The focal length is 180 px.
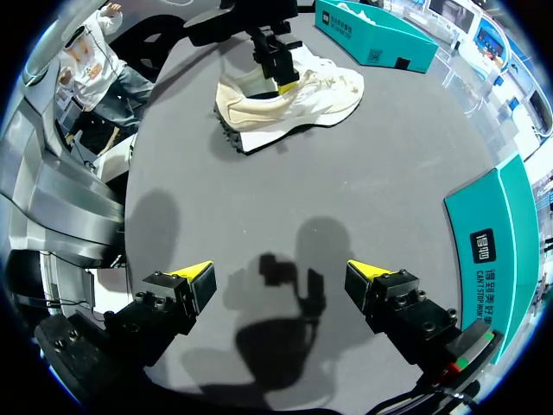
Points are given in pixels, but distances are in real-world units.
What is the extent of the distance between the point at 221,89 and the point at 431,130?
434 millimetres

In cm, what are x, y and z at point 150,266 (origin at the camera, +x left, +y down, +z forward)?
(22.3, 11.7, 24.2)

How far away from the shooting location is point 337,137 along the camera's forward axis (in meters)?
0.29

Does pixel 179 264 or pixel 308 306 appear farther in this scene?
pixel 179 264

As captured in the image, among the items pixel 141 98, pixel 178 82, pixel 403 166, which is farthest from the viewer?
pixel 141 98

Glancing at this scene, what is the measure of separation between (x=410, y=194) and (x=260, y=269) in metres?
0.27

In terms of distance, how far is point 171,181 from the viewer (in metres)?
0.29

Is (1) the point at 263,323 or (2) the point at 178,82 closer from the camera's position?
(1) the point at 263,323

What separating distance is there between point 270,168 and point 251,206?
2.60 inches

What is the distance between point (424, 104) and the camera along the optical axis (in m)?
0.32

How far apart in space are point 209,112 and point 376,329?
413mm

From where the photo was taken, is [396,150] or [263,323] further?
[396,150]

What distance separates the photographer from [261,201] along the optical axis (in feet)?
0.88

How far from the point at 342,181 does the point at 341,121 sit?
12.4 cm

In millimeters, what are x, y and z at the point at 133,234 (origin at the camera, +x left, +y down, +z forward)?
(280, 68, 262)

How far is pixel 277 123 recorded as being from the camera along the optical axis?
266 millimetres

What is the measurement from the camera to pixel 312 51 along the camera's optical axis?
1.304 ft

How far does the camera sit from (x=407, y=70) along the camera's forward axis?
14.55 inches

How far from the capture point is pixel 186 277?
78 mm

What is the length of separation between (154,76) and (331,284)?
7.374 ft

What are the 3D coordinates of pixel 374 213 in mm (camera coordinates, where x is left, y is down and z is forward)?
(-141, 21, 250)

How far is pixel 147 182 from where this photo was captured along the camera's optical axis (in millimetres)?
293

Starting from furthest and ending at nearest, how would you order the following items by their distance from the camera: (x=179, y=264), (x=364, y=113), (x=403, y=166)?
1. (x=364, y=113)
2. (x=403, y=166)
3. (x=179, y=264)
